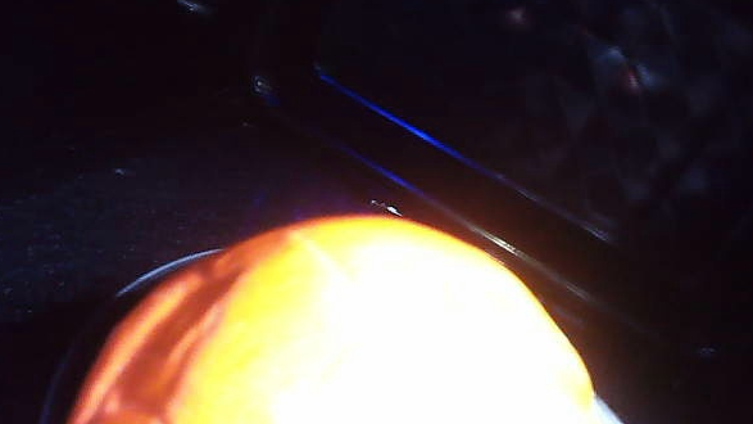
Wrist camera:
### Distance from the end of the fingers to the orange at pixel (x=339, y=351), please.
Estimated at 2.8 cm.

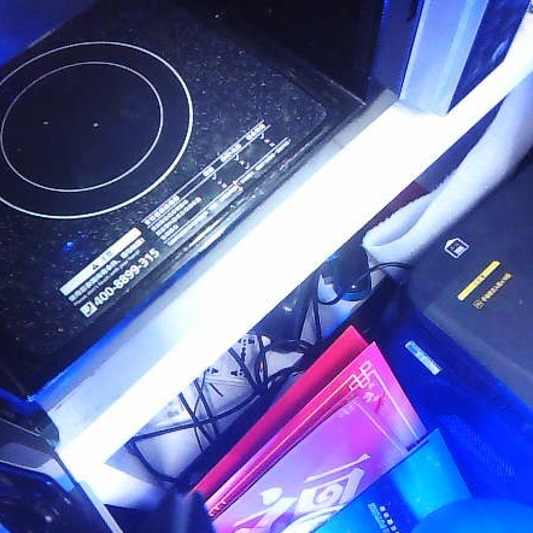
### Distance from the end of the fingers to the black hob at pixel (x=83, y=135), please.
Estimated at 34.3 cm.

